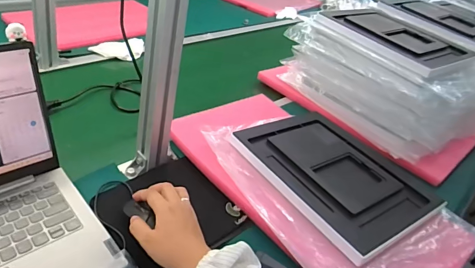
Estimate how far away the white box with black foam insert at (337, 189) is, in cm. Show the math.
Opposite edges: (270, 121), (398, 239)
Actual size ≈ 31.2 cm
Size in the image = √((398 - 270)² + (239 - 121)²) = 174 px
Focal length ≈ 360 px
Depth = focal length · actual size / size in the image = 360 · 31.2 / 174 = 64.6 cm
